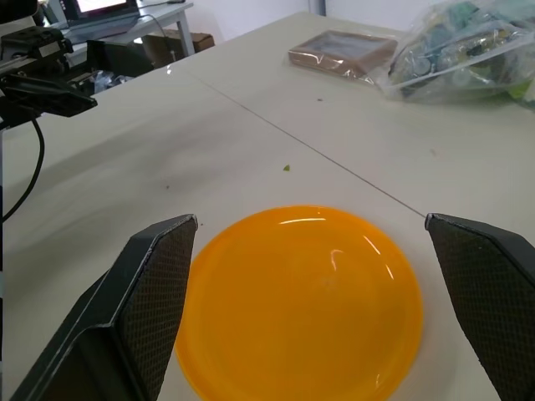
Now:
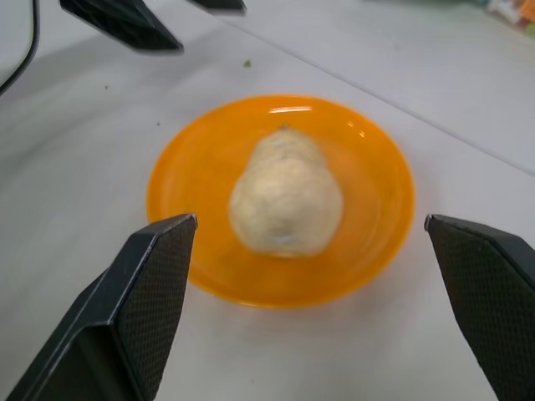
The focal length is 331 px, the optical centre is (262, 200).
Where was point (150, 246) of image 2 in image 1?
on the gripper
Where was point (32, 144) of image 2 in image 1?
[106, 237]
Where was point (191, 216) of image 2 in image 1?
on the gripper
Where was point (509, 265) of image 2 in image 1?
on the gripper
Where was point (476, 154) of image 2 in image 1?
hidden
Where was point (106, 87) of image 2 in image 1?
[171, 187]
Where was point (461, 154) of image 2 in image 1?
hidden
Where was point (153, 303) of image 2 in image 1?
on the gripper
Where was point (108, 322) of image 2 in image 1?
on the gripper
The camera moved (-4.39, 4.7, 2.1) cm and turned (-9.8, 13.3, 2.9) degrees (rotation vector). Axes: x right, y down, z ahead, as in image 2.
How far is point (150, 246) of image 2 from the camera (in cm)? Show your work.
Same point in image 1: it moves with the camera, so can't triangulate
Estimated depth ≈ 7.2 cm
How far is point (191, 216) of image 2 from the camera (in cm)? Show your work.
Same point in image 1: it moves with the camera, so can't triangulate
Estimated depth ≈ 9.9 cm
